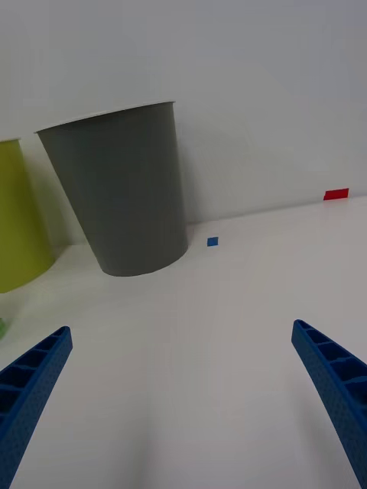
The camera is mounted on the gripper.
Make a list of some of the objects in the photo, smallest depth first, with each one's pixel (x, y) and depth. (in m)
- dark gray bin: [118, 172], 0.386 m
- green object: [25, 249], 0.503 m
- blue tape piece: [212, 241], 0.515 m
- red tape piece: [335, 194], 0.579 m

